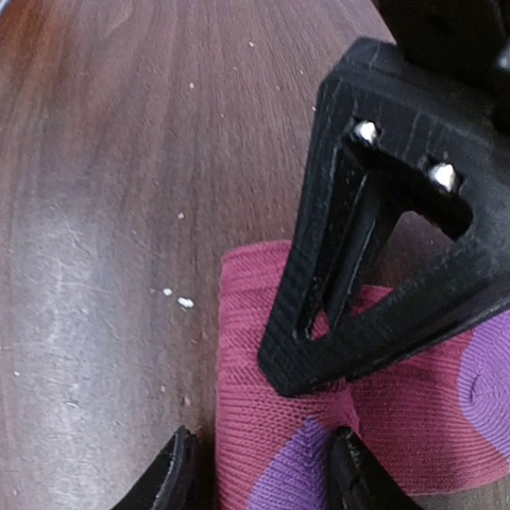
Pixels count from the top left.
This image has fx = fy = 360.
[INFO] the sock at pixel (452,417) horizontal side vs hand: right
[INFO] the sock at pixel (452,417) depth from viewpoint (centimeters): 11
